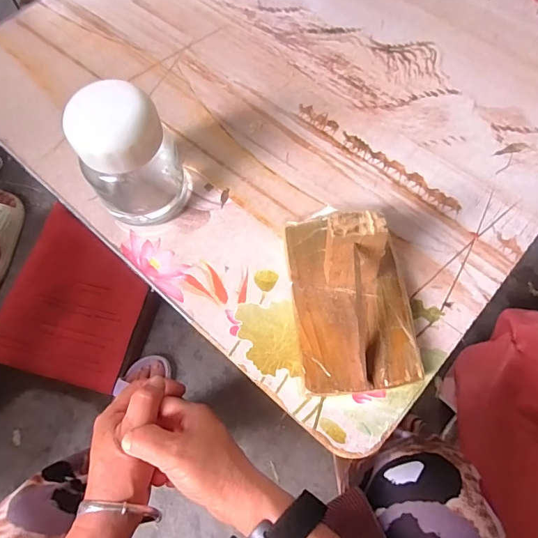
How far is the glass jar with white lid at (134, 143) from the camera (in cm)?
35.6
